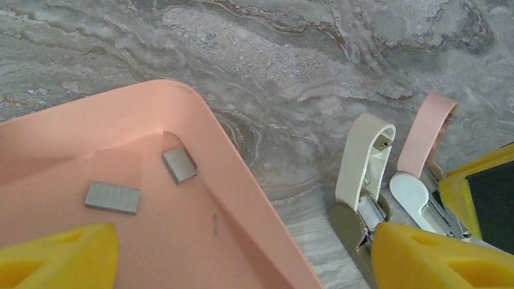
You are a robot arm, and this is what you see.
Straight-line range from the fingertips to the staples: 10.9 centimeters.
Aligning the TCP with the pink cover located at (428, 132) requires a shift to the right.
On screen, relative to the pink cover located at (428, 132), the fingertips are lower.
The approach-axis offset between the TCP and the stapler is 8.2 centimeters.
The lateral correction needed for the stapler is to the right.
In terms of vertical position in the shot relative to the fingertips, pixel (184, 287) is further down.
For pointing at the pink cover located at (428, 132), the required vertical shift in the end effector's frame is down.
